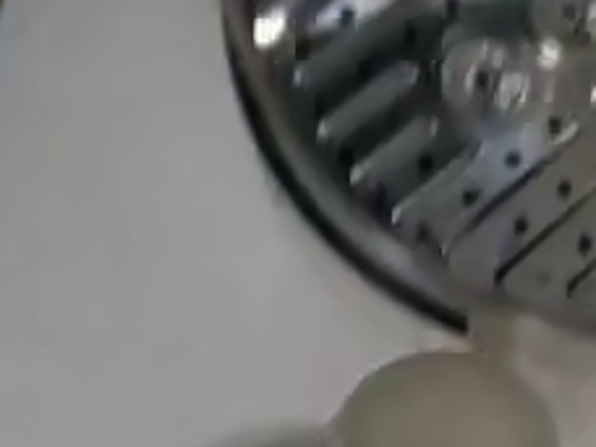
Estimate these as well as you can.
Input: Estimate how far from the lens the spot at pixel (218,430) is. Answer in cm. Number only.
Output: 47.8
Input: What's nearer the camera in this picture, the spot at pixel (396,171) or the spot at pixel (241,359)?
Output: spot at pixel (396,171)
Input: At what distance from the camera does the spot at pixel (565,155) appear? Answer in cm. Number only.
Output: 35.8
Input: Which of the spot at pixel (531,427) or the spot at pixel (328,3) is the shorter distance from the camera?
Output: spot at pixel (531,427)
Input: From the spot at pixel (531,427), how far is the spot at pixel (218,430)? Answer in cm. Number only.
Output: 27.5
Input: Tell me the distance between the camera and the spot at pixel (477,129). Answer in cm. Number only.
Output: 36.0
